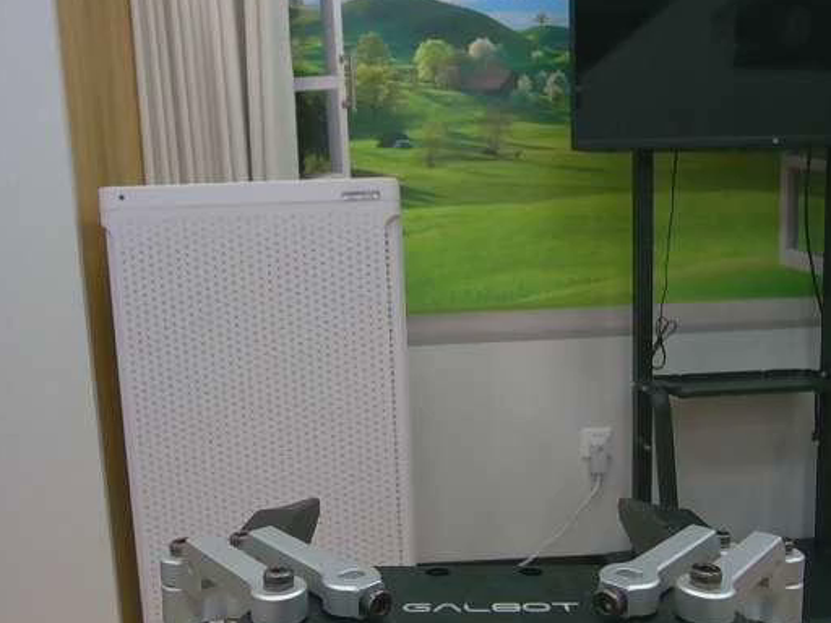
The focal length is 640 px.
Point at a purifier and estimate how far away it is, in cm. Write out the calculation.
Pixel: (258, 422)
Edge pixels: (126, 438), (407, 410)
Apparent size = √((407 − 126)² + (438 − 410)²) = 282 px
Physical size ≈ 54.8 cm
Depth = focal length × physical size / apparent size = 640 × 54.8 / 282 = 124.4 cm
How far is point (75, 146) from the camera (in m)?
1.222
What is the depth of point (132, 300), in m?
1.196
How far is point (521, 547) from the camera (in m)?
1.839
